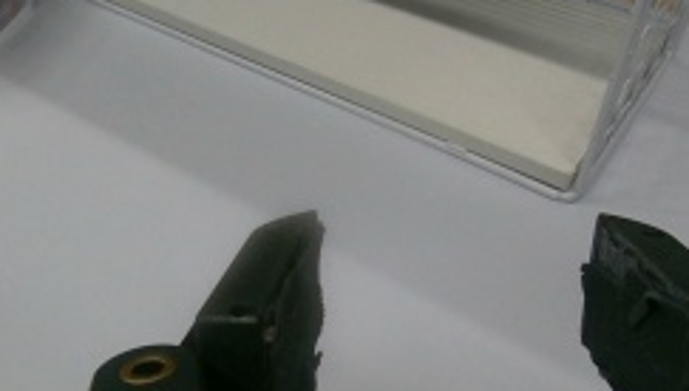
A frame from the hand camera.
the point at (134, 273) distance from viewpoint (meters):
0.25
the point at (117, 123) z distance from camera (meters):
0.32
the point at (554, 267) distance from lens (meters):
0.24
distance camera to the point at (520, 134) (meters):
0.28
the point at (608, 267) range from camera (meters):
0.10
